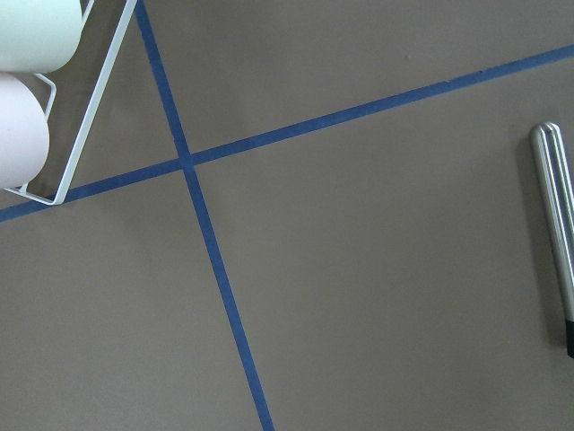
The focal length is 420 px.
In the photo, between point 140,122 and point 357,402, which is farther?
point 357,402

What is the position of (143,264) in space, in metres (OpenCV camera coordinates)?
(-0.124, 0.040, 0.358)

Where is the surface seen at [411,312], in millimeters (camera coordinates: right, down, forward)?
(110, 84, 371)

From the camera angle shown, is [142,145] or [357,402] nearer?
[142,145]

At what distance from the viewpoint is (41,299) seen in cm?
35.6

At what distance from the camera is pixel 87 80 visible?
1.131 ft

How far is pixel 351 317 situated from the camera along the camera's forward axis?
1.212 feet

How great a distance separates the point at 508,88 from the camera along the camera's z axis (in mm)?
362

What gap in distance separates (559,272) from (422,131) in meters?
0.174

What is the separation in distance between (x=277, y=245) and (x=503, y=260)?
0.662 feet

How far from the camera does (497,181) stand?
1.203 ft

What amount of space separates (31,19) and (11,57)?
25 millimetres

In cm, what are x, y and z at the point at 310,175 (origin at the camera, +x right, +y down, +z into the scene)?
(2.0, -3.7, 36.0)

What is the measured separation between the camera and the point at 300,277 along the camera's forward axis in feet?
1.198

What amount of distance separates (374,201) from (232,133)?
135 millimetres

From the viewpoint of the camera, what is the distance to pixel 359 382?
1.226ft

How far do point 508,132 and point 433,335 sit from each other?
7.50 inches

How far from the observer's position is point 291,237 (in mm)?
362

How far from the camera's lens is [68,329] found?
0.359 metres

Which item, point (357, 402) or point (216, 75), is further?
point (357, 402)

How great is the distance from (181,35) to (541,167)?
0.325 m
